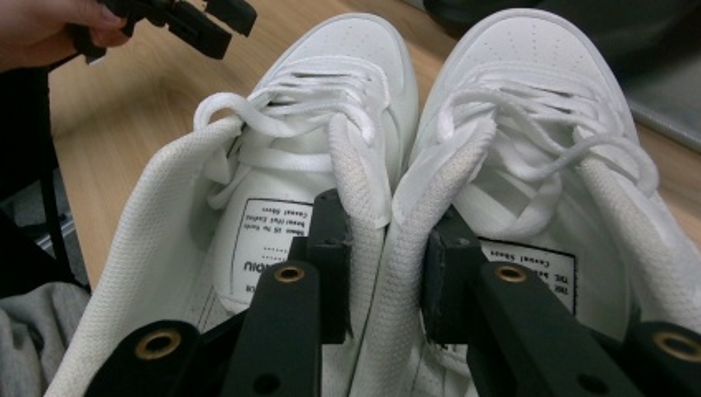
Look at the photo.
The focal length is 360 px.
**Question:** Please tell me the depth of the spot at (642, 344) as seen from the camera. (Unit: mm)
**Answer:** 57

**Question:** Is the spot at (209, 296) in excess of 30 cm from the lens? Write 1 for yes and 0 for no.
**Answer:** 0

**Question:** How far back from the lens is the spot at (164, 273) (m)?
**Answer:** 0.111

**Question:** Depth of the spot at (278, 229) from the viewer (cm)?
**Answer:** 13.5

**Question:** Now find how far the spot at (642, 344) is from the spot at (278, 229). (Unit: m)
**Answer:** 0.108

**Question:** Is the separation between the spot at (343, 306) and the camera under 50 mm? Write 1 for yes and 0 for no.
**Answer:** 0

